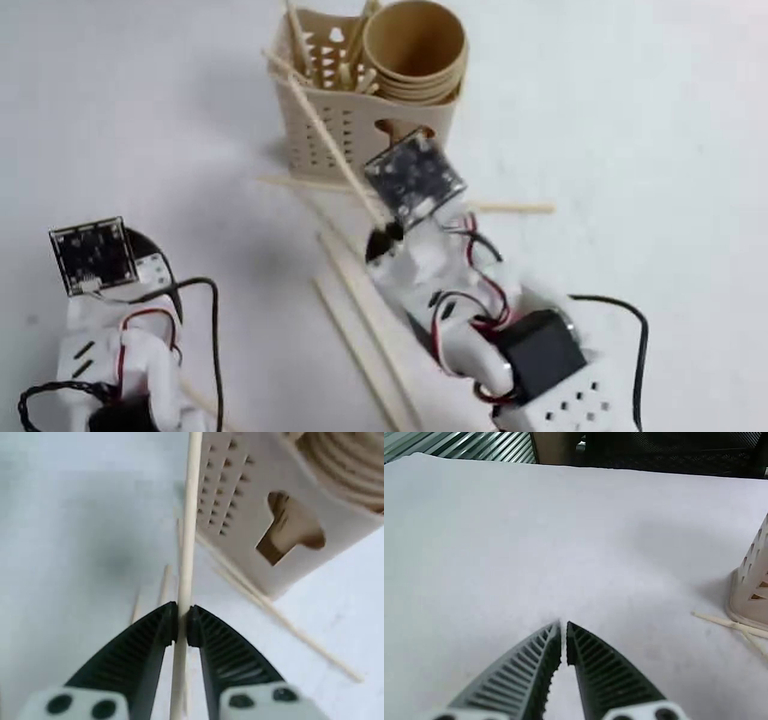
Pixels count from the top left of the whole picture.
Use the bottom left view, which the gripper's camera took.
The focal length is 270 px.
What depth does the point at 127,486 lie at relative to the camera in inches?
11.82

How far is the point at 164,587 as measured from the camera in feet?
0.892

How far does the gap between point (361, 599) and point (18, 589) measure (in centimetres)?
34.6

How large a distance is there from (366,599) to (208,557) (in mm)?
176

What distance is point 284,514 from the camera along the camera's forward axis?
178 mm

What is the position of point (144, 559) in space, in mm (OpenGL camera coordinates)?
(-54, 17, -278)

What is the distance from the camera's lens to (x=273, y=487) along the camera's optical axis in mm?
167

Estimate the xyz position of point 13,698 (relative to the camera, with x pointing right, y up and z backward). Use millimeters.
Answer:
(-157, -105, -229)

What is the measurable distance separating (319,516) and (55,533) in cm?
24.6

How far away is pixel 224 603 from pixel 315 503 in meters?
0.147

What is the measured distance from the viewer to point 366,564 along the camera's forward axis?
305mm

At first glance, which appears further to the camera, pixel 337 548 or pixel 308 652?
pixel 308 652

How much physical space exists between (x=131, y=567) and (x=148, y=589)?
0.094ft

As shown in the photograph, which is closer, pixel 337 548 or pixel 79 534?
pixel 337 548

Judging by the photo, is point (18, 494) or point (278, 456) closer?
point (278, 456)

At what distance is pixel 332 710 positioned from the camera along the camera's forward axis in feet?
0.832

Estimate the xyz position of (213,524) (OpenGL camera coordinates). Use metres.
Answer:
(0.016, 0.050, -0.260)

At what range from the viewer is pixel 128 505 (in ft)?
0.964

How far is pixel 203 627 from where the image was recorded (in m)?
0.118

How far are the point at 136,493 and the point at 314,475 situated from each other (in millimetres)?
208

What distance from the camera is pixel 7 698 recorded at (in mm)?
229
